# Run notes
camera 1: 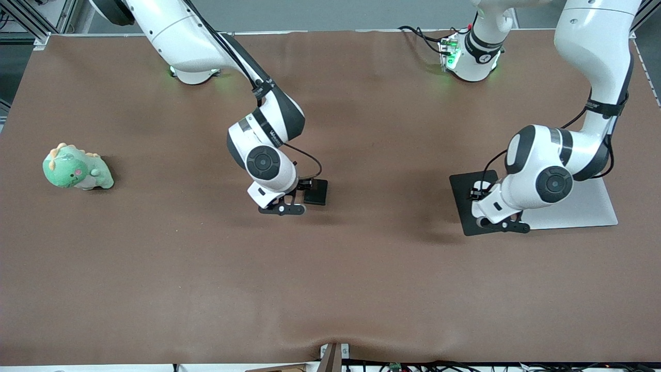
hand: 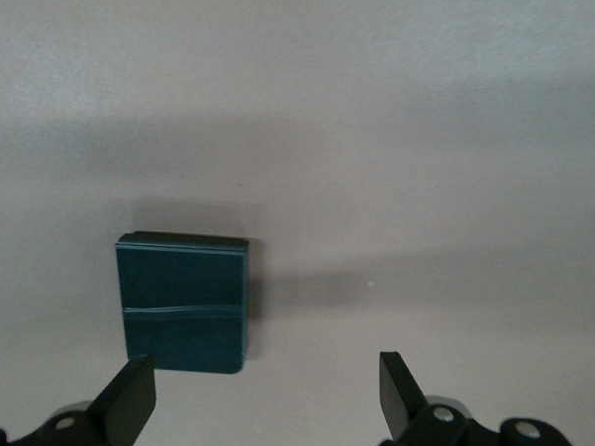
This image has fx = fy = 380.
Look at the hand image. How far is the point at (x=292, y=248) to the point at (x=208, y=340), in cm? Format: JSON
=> {"answer_cm": 7.3}
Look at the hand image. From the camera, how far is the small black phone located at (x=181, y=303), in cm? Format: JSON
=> {"answer_cm": 21.5}
